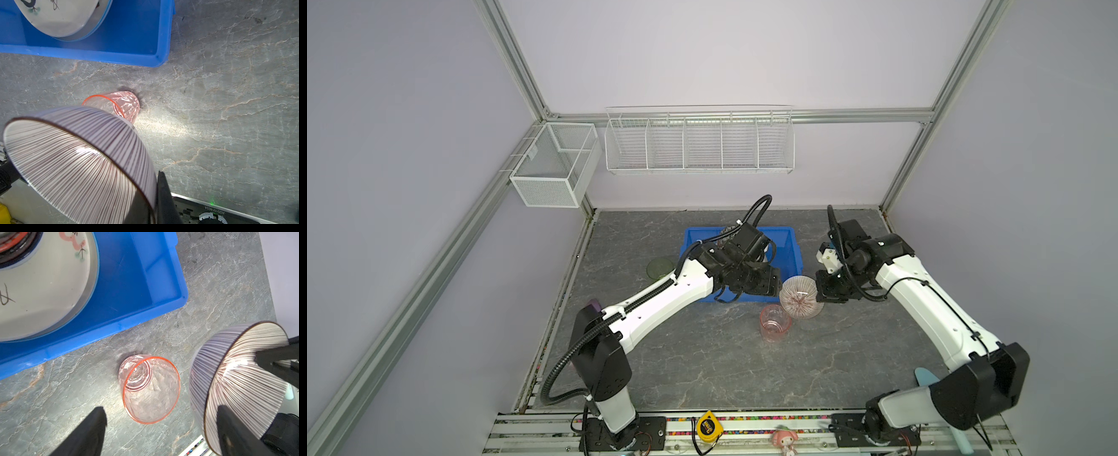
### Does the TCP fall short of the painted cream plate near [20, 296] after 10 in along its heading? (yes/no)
no

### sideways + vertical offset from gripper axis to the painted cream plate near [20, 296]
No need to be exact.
7 in to the left, 1 in up

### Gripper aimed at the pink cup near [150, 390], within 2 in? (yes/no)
no

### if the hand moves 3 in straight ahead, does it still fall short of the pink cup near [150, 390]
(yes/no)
yes

